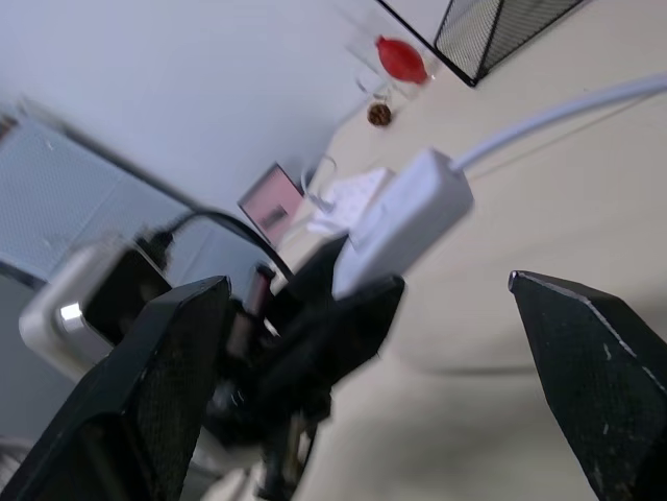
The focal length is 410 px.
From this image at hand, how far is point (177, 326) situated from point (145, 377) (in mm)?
13

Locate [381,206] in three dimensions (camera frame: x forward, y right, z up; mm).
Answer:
(121, 16, 13)

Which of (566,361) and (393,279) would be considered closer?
(566,361)

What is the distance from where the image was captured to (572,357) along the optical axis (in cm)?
7.6

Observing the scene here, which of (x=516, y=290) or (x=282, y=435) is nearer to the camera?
(x=516, y=290)

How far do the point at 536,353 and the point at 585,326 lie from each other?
2.1cm

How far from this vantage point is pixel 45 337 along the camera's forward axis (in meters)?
0.115

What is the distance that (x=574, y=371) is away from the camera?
7.5cm

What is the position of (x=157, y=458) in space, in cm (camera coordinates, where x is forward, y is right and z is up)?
(6.2, -2.6, -3.2)

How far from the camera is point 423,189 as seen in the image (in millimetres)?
104

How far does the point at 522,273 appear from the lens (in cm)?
9.8

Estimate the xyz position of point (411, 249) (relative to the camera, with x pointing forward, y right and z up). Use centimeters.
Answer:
(11.4, 2.3, 0.0)

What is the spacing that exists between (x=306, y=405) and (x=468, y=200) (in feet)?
0.285

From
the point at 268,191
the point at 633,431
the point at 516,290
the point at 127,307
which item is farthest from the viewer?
the point at 268,191

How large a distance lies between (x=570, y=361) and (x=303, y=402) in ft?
0.291

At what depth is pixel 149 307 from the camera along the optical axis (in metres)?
0.077

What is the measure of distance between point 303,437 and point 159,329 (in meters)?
0.104

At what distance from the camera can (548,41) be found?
1.213ft

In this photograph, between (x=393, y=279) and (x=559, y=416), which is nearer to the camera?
(x=559, y=416)

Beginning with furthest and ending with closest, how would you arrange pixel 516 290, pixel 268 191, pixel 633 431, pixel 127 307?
pixel 268 191
pixel 127 307
pixel 516 290
pixel 633 431

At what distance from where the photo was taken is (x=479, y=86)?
1.442 feet

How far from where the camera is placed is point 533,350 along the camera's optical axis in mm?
93

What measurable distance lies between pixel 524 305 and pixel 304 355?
66mm
